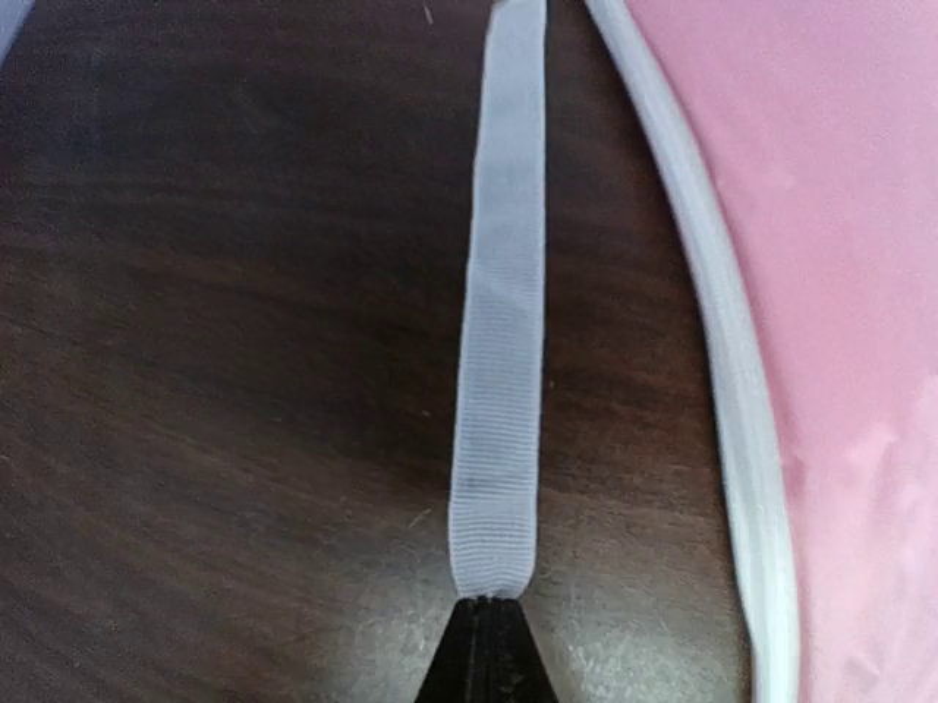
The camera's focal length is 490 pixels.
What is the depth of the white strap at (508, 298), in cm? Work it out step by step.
Real span ≈ 2.2 cm
Edges: (467, 297), (543, 300)
Span in pixels = √((543 - 467)² + (300 - 297)²) = 76 px
Depth = focal length · real span / span in pixels = 490 · 2.2 / 76 = 14.2 cm
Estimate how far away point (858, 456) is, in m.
0.133
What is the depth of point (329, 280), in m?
0.142
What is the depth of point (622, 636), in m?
0.144
